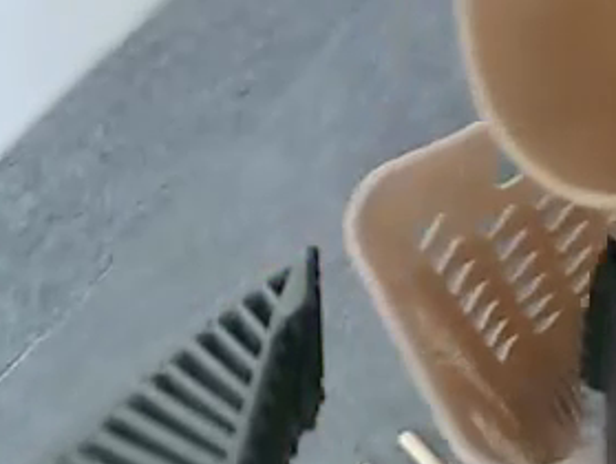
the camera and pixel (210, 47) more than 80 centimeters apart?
No.

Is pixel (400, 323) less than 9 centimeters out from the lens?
No.

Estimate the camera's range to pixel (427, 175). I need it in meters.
Approximately 0.225 meters.

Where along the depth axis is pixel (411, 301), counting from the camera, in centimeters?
Approximately 23.2 centimeters.

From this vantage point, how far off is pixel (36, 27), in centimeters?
Approximately 46.9 centimeters.

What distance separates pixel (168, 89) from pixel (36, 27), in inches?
Approximately 2.7 inches.

